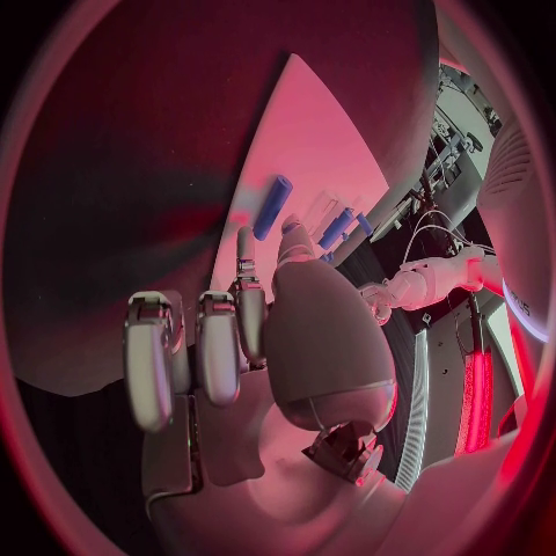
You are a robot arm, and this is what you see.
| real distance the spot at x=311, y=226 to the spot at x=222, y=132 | 14.2 centimeters. |
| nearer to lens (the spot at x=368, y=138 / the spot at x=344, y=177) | The spot at x=368, y=138. |
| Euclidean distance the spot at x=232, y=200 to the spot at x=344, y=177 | 13.8 centimeters. |
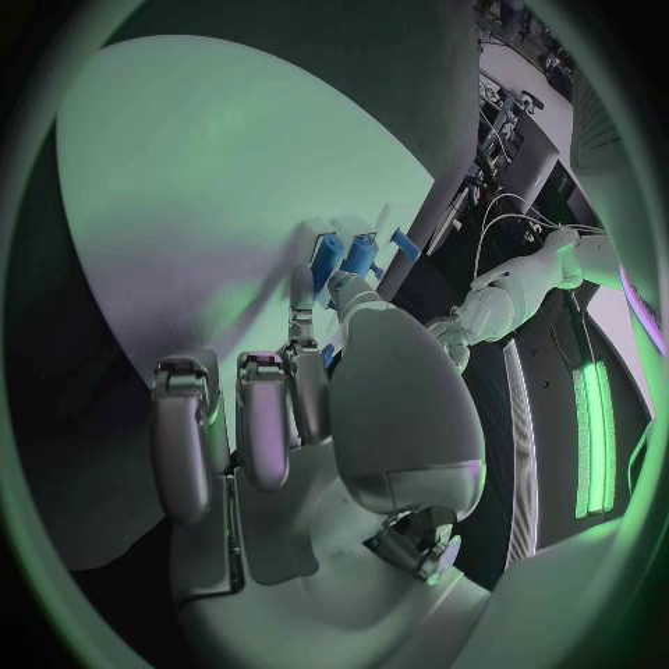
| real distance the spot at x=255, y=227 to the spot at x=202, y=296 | 3.8 centimeters. |
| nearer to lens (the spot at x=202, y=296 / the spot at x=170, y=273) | The spot at x=170, y=273. |
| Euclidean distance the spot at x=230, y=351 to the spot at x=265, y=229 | 7.8 centimeters. |
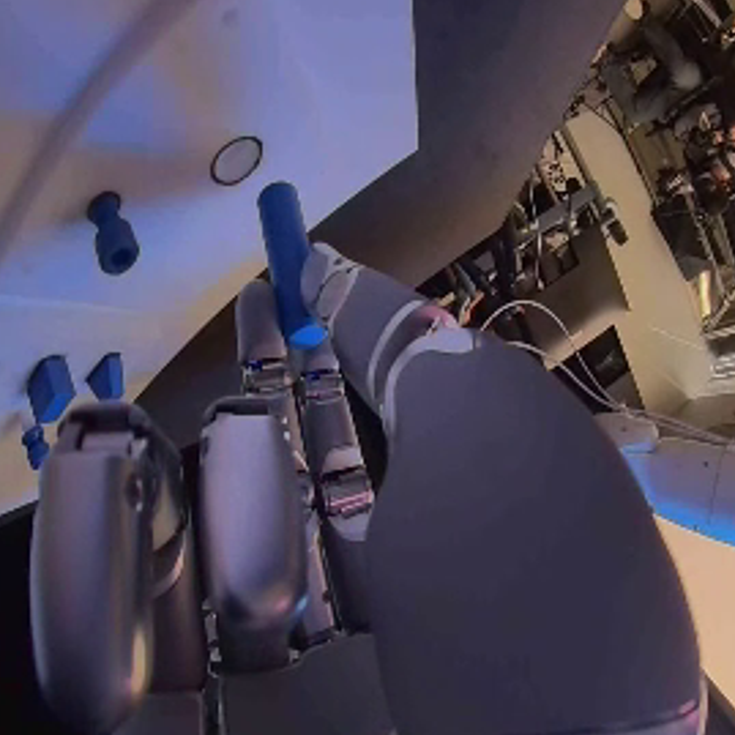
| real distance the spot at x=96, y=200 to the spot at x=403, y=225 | 27.8 centimeters. |
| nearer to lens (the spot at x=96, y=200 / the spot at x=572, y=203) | The spot at x=96, y=200. |
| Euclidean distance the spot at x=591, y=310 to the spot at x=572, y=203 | 35.6 centimeters. |
